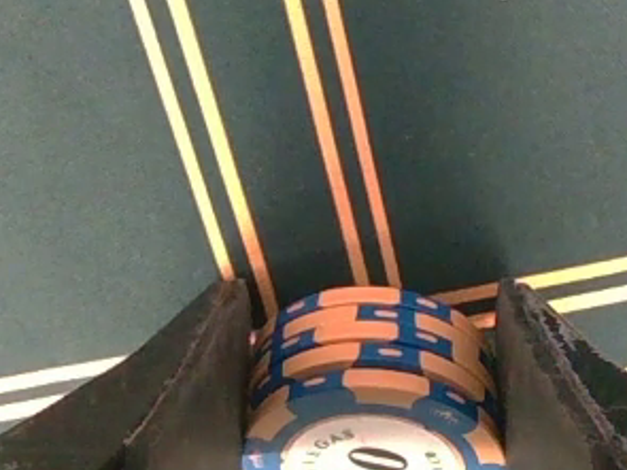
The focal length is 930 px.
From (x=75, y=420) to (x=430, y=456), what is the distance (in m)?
0.06

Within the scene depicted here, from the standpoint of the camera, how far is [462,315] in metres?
0.15

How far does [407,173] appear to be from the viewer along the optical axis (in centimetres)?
14.0

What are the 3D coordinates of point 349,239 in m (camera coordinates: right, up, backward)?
(0.006, -0.001, -0.146)

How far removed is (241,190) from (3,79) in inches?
1.46

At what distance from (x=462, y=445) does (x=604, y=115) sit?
0.05m

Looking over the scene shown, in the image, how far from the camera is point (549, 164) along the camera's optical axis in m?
0.14

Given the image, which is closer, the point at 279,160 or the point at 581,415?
the point at 581,415

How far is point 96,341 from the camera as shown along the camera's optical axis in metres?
0.16

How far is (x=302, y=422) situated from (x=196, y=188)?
0.04m

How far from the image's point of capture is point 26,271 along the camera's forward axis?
0.15 metres

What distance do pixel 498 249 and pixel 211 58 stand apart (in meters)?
0.06

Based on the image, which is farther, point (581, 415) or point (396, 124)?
point (396, 124)

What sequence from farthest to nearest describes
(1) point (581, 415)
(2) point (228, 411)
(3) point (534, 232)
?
(3) point (534, 232)
(2) point (228, 411)
(1) point (581, 415)

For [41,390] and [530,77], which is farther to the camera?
[41,390]

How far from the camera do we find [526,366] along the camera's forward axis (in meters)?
0.12

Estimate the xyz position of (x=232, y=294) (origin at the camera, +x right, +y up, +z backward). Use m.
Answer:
(-0.011, -0.009, -0.136)

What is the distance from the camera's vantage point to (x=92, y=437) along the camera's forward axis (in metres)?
0.09

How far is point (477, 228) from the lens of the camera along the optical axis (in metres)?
0.14

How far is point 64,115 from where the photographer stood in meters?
0.14

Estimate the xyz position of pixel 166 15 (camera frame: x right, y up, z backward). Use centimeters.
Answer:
(-2.0, 3.0, -12.7)

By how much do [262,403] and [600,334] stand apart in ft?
0.20

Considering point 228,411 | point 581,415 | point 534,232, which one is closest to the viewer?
point 581,415
